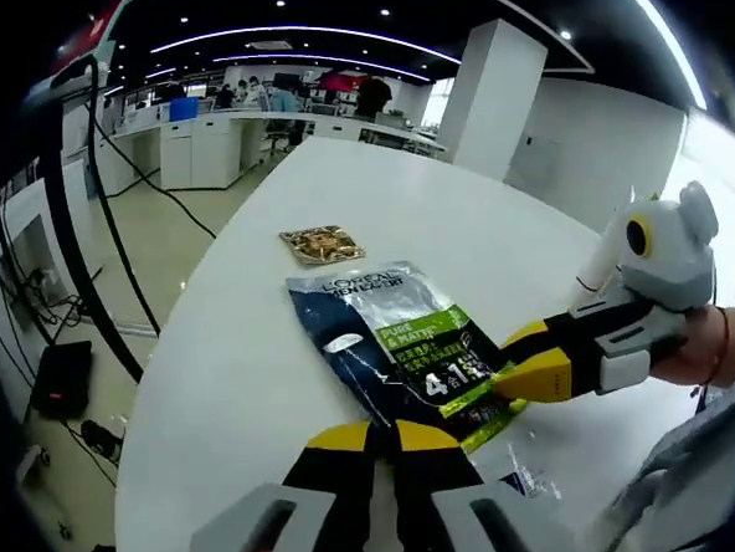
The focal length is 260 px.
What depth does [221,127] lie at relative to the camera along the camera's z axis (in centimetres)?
175.6

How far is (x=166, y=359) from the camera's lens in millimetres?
111

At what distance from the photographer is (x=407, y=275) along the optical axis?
0.217 m

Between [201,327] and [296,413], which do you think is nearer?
[296,413]

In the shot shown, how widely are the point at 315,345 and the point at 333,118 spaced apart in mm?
2311

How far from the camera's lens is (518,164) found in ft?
9.781

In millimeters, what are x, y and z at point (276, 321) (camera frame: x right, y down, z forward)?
(-57, 27, 155)

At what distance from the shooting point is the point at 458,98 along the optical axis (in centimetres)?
239.6

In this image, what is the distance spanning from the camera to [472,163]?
8.287 ft

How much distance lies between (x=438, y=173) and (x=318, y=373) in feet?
2.309

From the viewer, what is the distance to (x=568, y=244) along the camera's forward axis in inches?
21.10

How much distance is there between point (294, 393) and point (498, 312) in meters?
0.180

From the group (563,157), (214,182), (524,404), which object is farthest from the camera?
(563,157)

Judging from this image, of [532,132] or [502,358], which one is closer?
[502,358]

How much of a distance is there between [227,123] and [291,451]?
2.472 meters

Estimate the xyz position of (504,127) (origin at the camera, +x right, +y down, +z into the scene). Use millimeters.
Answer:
(1478, -1690, 2283)

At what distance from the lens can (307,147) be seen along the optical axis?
2.071 ft

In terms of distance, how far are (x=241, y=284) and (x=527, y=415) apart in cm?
21.0

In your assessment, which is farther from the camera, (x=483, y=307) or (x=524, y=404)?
(x=483, y=307)

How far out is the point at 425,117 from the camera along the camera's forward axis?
459.7 cm

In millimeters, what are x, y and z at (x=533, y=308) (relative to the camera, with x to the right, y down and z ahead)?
(170, 31, 230)

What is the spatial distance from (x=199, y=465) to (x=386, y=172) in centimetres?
56.3

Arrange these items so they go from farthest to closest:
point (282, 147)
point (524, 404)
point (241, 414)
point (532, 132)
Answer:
1. point (282, 147)
2. point (532, 132)
3. point (524, 404)
4. point (241, 414)
